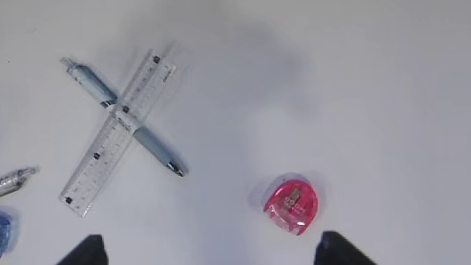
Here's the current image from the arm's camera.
If I wanted my jaws lined up with the pen at (81, 72), how far would I slide sideways (cm)? Answer: Approximately 10.6 cm left.
how far in front of the tool tip is the pen at (81, 72), along the approach
Answer in cm. Answer: That'd be 28.2 cm.
